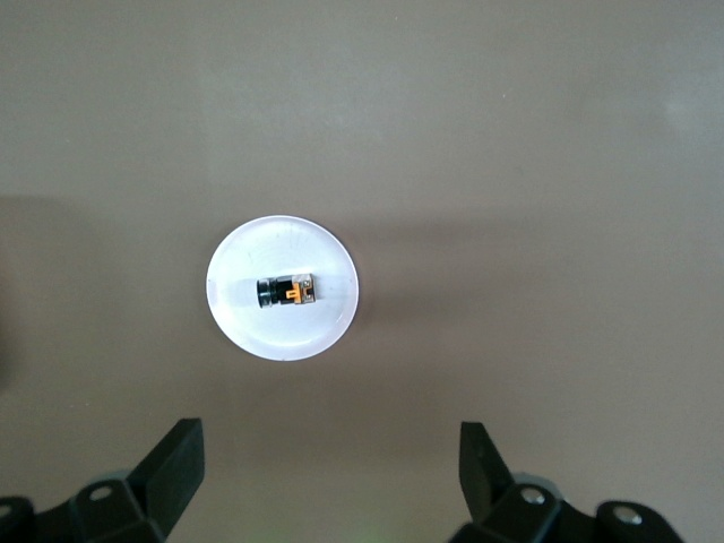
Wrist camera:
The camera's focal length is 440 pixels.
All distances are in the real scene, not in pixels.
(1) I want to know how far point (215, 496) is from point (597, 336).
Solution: 0.580 metres
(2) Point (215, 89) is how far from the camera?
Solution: 0.493 metres
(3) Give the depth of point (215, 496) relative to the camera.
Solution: 0.626 metres
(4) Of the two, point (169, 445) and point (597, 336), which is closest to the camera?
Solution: Point (169, 445)
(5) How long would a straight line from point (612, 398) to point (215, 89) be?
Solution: 0.654 metres
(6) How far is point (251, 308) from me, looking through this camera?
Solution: 0.555 metres
